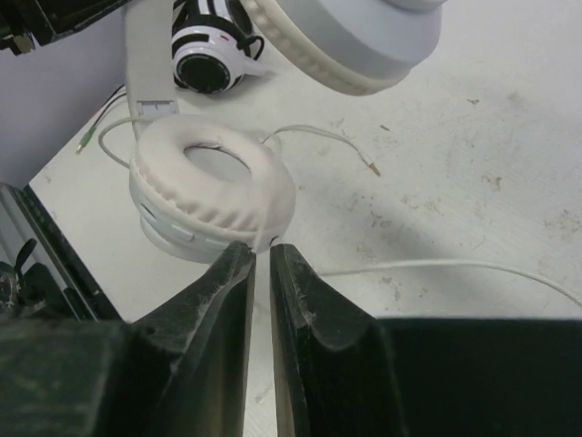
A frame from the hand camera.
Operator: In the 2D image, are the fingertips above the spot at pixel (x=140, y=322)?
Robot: yes
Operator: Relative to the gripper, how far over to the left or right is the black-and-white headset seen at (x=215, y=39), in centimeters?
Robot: left 5.9 cm
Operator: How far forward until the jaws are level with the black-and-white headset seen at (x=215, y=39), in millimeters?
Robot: ~380 mm
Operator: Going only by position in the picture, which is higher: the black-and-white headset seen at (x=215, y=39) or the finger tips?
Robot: the black-and-white headset seen at (x=215, y=39)
